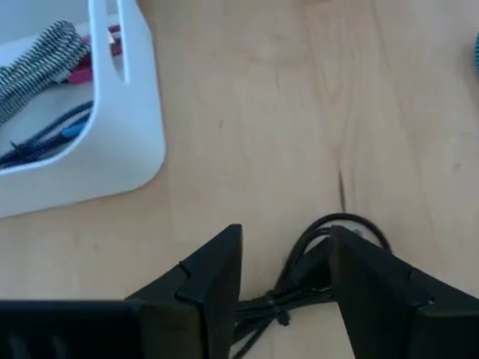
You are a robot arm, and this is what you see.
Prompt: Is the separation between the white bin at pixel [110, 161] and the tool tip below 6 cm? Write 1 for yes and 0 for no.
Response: 0

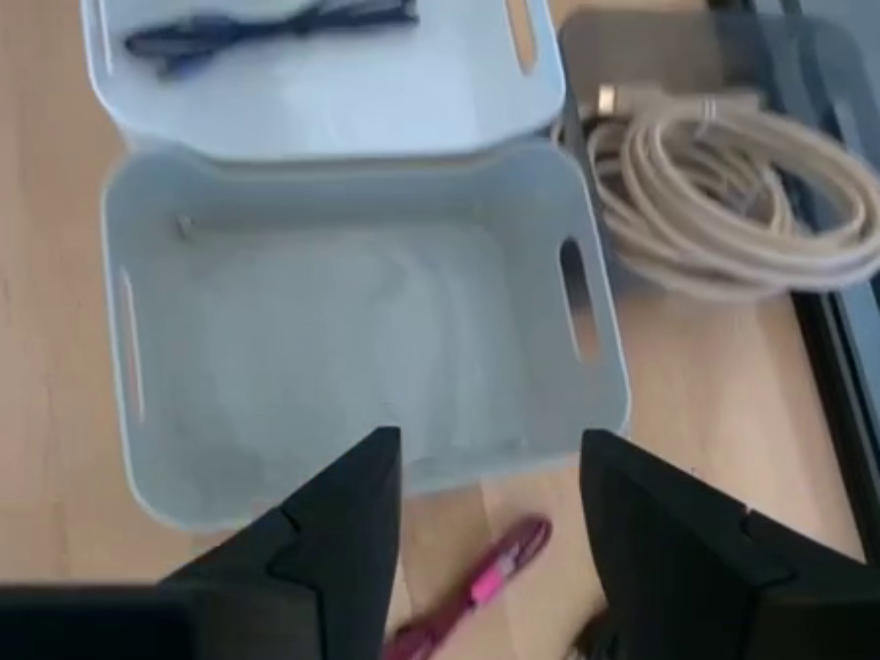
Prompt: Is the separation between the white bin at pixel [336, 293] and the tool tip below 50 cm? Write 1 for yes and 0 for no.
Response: 1

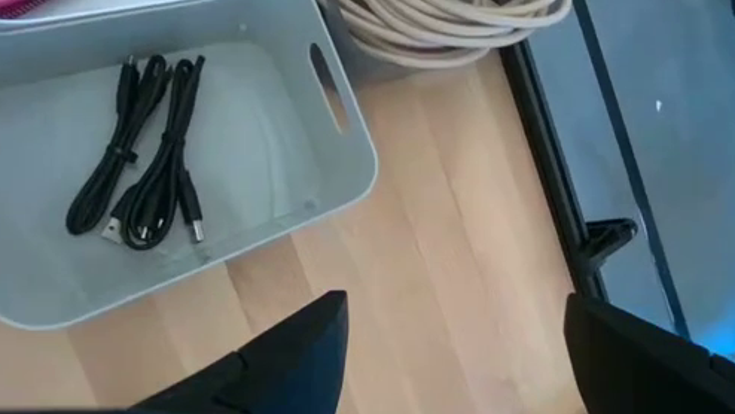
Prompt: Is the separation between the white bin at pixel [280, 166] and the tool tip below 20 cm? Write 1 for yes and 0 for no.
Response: 0

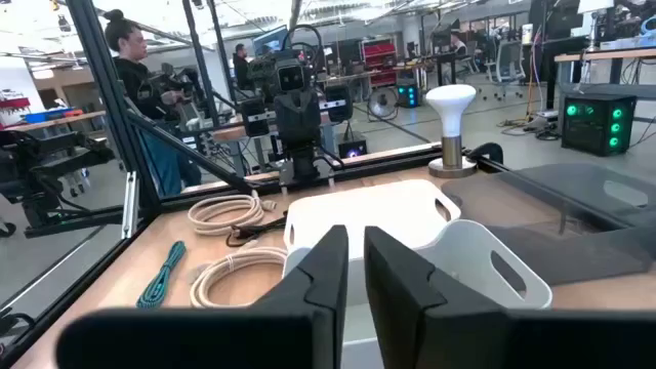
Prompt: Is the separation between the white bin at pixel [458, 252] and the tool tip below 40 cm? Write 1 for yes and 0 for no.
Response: 1

